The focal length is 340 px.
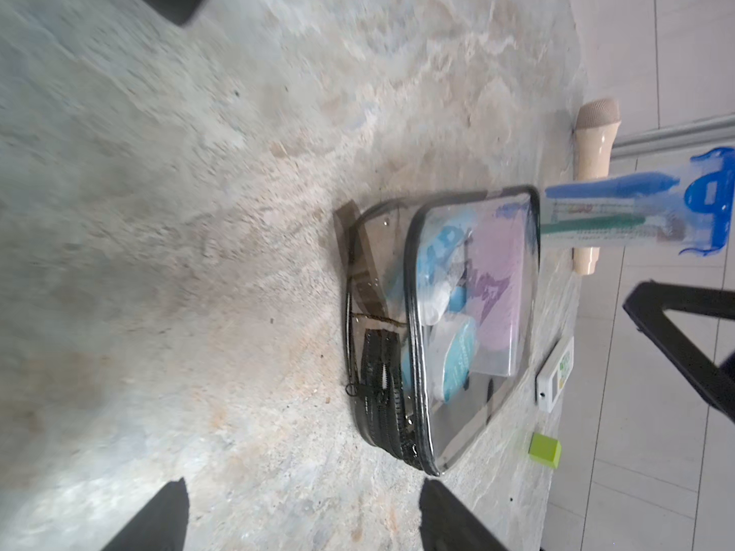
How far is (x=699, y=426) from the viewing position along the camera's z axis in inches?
25.26

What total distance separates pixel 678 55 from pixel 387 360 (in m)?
0.686

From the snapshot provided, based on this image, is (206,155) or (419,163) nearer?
(206,155)

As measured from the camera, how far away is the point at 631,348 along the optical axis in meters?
0.722

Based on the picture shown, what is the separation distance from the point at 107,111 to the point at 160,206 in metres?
0.030

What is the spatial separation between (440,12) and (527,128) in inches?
7.43

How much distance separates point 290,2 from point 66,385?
0.543ft

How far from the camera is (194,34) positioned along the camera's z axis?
0.118 meters

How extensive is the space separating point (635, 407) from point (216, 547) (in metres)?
0.778

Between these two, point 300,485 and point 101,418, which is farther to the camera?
point 300,485

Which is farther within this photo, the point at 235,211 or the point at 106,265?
the point at 235,211

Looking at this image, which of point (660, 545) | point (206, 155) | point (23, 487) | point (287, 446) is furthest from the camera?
point (660, 545)

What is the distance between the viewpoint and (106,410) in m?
0.096

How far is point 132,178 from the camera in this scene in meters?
0.102

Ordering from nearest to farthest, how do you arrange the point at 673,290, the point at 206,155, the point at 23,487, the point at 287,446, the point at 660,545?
the point at 23,487
the point at 206,155
the point at 287,446
the point at 673,290
the point at 660,545

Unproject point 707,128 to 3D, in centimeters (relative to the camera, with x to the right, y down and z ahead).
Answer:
(55.8, -22.7, 70.9)

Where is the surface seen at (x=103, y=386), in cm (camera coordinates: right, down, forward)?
(-8.6, 3.4, 9.6)

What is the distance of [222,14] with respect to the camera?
0.126 m

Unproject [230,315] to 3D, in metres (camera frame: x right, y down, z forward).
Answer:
(-0.057, 0.016, 0.132)

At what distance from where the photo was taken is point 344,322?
0.610 ft

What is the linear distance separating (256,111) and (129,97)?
0.049 meters

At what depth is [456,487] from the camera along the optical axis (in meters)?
0.317

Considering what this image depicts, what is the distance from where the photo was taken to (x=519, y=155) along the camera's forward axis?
0.387 m
